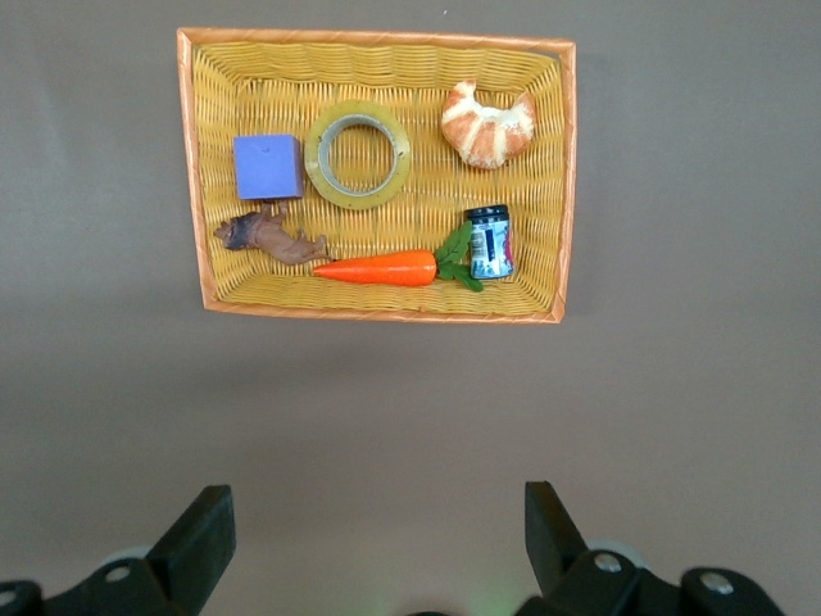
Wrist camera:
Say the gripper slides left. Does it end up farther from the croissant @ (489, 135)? yes
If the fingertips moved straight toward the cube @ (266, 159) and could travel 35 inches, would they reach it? yes
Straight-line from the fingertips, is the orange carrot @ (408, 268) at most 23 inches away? yes
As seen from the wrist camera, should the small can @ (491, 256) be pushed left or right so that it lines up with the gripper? left
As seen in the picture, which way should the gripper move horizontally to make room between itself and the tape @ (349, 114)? right
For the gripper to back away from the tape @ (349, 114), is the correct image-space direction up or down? down
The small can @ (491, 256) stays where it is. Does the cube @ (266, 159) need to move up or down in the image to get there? down
